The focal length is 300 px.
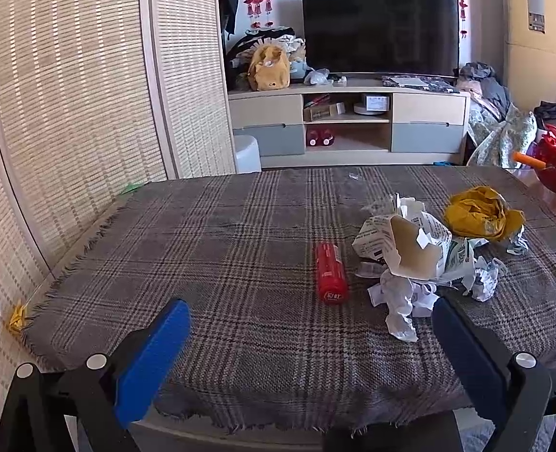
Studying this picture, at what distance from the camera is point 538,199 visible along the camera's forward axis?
46.1 centimetres

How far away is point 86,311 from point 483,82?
2.239 m

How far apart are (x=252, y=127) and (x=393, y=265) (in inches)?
59.59

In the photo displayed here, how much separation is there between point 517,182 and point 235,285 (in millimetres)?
665

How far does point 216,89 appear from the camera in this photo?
3.616 ft

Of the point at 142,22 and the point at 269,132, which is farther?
the point at 269,132

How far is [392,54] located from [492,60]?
86.3 centimetres

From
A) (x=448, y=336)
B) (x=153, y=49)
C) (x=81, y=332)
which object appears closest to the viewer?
(x=448, y=336)

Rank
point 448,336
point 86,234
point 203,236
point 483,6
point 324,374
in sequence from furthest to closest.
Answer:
point 483,6, point 86,234, point 203,236, point 324,374, point 448,336

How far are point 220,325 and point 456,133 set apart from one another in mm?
1719

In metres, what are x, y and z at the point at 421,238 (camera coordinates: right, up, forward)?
(0.148, -0.014, 0.284)

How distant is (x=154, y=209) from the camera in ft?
2.038

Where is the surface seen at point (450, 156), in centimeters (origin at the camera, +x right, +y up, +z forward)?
(103.8, 41.9, 155.4)

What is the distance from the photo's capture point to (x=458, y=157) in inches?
60.81

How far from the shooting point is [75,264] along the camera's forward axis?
0.476m

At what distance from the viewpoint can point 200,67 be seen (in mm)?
951

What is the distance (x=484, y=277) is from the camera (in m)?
0.292

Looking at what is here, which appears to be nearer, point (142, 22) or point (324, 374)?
point (324, 374)

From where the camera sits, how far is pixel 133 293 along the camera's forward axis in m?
0.399

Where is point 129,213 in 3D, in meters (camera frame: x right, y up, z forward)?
(-0.341, 0.026, 0.620)

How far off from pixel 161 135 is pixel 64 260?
0.463 meters

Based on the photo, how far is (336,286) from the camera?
33.6 centimetres

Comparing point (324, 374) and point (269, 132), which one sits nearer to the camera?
point (324, 374)
